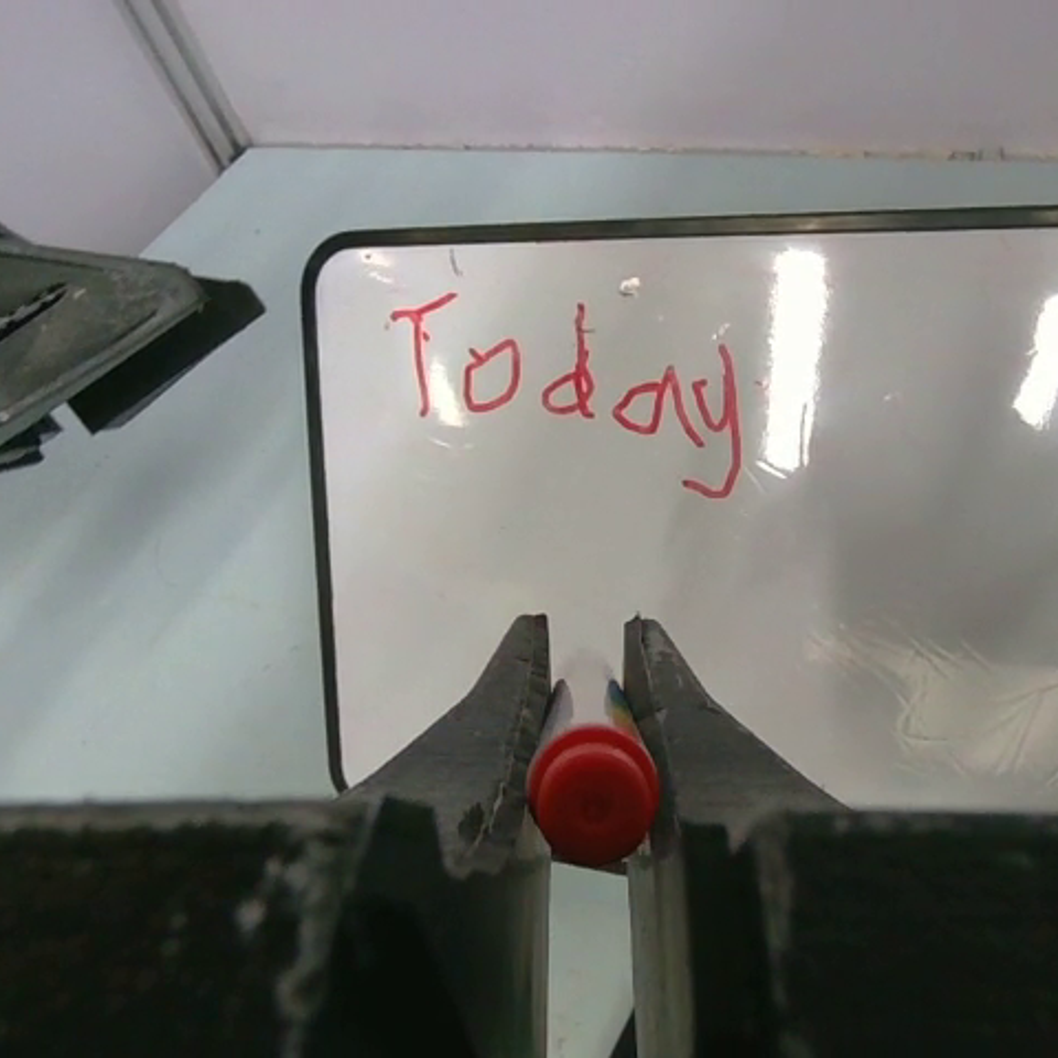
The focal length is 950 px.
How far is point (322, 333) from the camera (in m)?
0.318
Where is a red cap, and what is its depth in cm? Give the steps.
Location: (591, 770)
Edge pixels: (594, 726), (594, 865)
Apparent span = 865 - 726 = 139 px
True span ~ 1.2 cm
Depth = focal length * true span / apparent span = 950 * 1.2 / 139 = 8.2 cm
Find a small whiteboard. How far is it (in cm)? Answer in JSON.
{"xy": [929, 450], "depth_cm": 25.9}
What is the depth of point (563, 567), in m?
0.304
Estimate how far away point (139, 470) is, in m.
0.552
